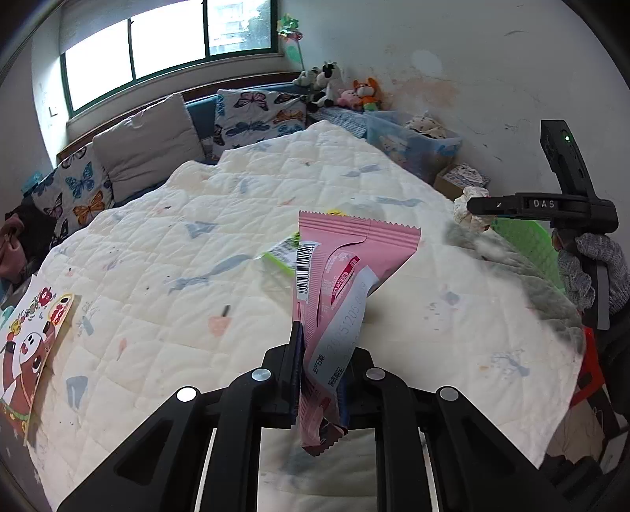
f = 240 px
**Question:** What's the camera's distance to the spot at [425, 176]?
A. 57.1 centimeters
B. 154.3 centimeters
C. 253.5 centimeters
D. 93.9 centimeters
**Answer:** D

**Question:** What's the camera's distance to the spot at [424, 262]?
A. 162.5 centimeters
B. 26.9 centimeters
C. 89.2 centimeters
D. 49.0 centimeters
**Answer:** B

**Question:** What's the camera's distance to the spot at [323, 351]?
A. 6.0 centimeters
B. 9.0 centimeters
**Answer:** B

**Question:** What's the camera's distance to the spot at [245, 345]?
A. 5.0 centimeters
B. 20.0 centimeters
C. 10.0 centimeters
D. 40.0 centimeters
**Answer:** B

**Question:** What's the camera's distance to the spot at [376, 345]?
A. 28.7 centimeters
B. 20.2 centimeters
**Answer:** B

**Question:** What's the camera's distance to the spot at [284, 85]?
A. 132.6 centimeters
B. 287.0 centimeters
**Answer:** A

